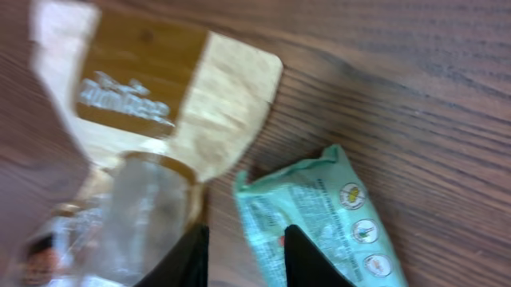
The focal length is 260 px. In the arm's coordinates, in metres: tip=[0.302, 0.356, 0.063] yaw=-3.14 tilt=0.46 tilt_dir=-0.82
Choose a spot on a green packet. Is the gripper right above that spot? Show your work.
Green packet: pixel (319, 215)
Spot straight below the gripper: (279, 202)
Gap right in the image ~ 0.020 m
Gap up in the image ~ -0.005 m
Image right, in the arm's axes = (cos(yaw), sin(yaw)) = (cos(-3.14), sin(-3.14)) = (-1.000, -0.002)
Image up, in the arm's axes = (-sin(yaw), cos(yaw)) = (0.002, -1.000)
Move = gap right * image right + gap up * image up = 0.020 * (-1.000, -0.002) + (-0.005) * (0.002, -1.000) = (-0.020, 0.005) m
Goal = tip + move = (0.302, 0.356) + (-0.020, 0.005) = (0.282, 0.361) m
Length of the move = sqrt((-0.020)**2 + 0.005**2) = 0.021 m
Lined up (within 0.02 m)? 0.021 >= 0.02, so no
